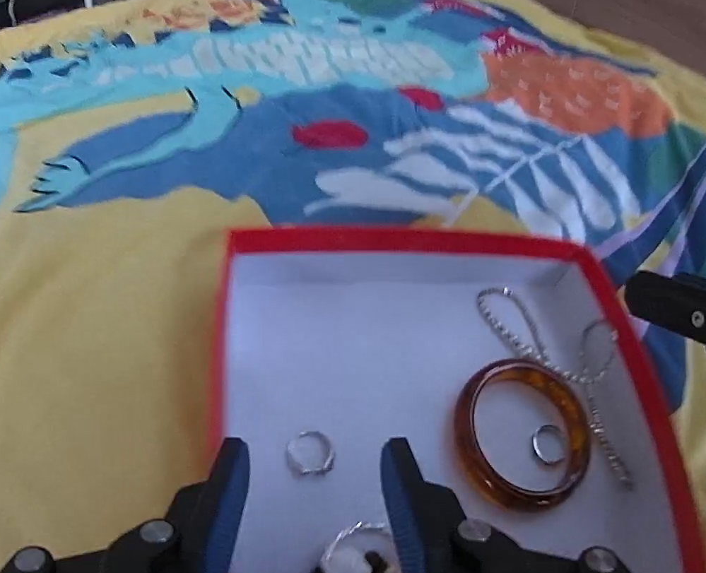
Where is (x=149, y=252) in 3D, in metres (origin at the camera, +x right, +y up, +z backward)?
(-0.113, 0.021, -0.224)

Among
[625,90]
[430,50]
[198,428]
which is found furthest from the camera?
[430,50]

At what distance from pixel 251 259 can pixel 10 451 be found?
148mm

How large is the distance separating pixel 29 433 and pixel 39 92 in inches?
17.87

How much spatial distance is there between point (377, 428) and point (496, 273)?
118 mm

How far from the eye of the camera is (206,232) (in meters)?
0.238

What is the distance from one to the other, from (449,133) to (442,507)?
1.179 feet

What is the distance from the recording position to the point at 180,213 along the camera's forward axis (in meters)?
0.248

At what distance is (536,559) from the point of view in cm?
6.9

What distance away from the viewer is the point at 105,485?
140mm

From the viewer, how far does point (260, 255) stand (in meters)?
0.205

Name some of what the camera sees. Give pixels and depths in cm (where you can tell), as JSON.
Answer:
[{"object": "amber bangle", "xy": [524, 436]}, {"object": "small silver ring", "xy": [309, 463]}, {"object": "silver chain", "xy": [516, 327]}, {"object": "wooden headboard", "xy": [640, 2]}, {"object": "yellow patterned bedspread", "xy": [39, 320], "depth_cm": 18.4}, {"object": "red box", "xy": [639, 359], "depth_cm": 19.1}]

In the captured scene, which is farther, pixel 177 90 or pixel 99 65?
pixel 99 65

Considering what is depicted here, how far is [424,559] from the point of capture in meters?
0.069

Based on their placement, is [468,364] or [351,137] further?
[351,137]

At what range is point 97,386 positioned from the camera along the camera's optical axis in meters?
0.167

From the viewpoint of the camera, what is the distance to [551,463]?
0.180 meters

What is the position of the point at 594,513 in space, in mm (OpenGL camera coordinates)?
(120, -104, -165)
